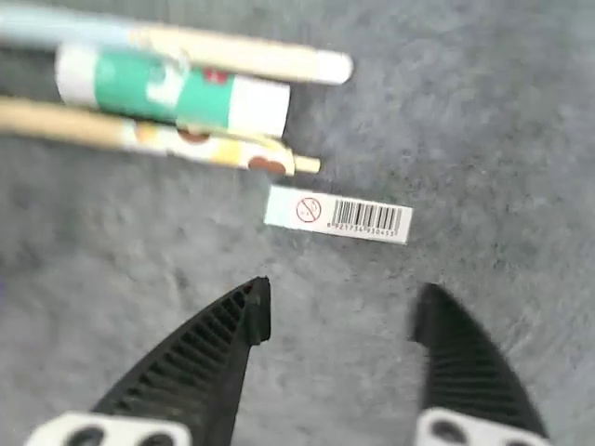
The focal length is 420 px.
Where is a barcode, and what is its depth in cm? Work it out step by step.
Pixel: (337, 215)
Edges: (334, 213), (399, 221)
Size in pixels = sqrt((399 - 334)**2 + (221 - 213)**2) = 65 px
Real size ~ 2.8 cm
Distance = focal length * real size / size in pixels = 420 * 2.8 / 65 = 18.1 cm
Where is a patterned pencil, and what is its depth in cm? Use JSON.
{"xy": [166, 139], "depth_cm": 16.5}
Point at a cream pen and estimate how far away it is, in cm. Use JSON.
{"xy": [231, 56], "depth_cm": 16.9}
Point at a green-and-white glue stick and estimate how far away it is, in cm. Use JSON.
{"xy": [172, 90], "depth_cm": 15.5}
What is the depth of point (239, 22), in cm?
17.3
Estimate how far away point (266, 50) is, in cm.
17.0
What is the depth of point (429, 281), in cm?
19.9
